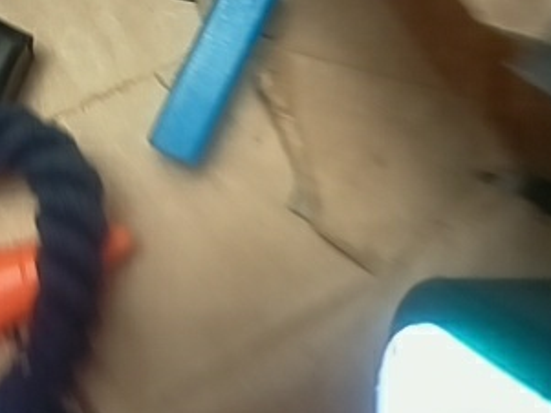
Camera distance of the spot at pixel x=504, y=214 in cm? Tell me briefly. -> Its depth is about 21.0 centimetres.
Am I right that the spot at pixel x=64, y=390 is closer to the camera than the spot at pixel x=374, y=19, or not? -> Yep
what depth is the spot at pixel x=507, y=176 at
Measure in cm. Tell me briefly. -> Close to 20.9 centimetres.
